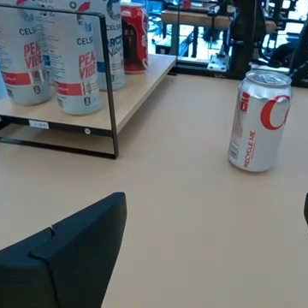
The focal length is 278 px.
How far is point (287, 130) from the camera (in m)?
0.514
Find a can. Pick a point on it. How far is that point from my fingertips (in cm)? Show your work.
Where the fingertips would meet: pixel (216, 205), depth ~ 11.0 cm
Can: pixel (258, 133), depth ~ 35.2 cm
Forward = object depth - fingertip depth = 35.2 - 11.0 = 24.2 cm
Right of the fingertips ~ 7.7 cm
Down from the fingertips ~ -4.9 cm
Straight-line distance = sqrt(forward**2 + right**2 + down**2) = sqrt(24.2**2 + 7.7**2 + (-4.9)**2) = 25.9 cm
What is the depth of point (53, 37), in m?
0.322
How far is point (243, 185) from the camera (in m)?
0.365
